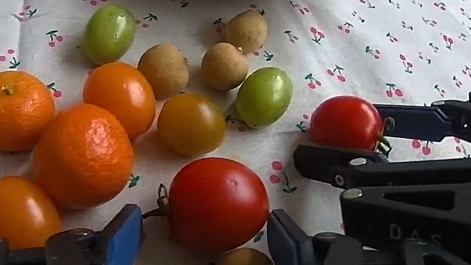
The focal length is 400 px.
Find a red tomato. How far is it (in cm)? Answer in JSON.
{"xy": [217, 201], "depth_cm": 14.1}
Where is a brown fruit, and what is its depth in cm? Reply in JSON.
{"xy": [161, 64], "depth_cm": 19.8}
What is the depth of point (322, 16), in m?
0.293
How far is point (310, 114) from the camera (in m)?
0.227
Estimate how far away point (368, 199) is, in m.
0.127
